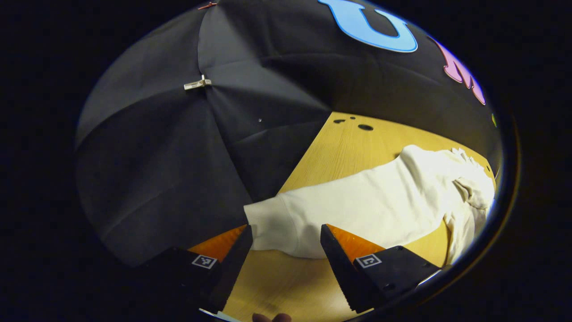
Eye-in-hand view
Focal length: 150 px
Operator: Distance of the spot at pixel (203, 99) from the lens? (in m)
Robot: About 0.382 metres.
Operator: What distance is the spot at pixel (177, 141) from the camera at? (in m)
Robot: The spot at pixel (177, 141) sits about 0.340 metres away.
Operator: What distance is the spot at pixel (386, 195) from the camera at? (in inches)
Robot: 7.9 inches from the camera.
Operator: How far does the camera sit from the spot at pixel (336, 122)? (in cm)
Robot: I'd estimate 46.3 centimetres.
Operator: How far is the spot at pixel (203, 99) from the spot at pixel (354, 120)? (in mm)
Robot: I'd say 538 millimetres.
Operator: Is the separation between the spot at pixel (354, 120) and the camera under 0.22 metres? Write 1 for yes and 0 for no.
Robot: 0
